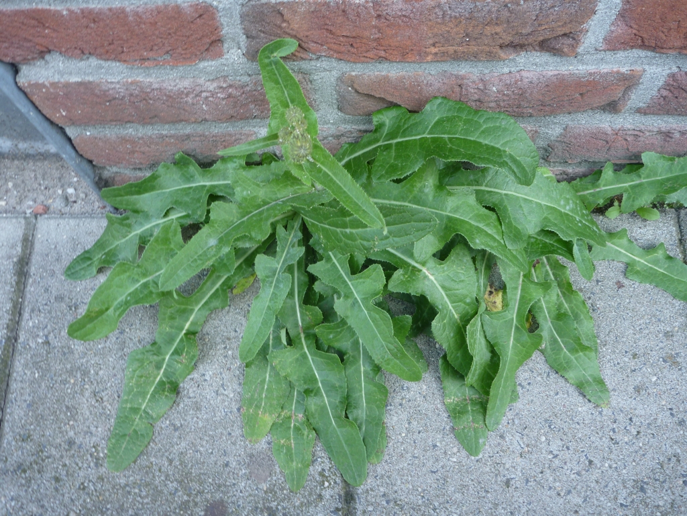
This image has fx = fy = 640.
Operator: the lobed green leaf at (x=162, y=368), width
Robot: 1.6 in
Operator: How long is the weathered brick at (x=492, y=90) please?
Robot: 7.6 in
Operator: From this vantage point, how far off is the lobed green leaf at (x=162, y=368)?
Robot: 18.0 in
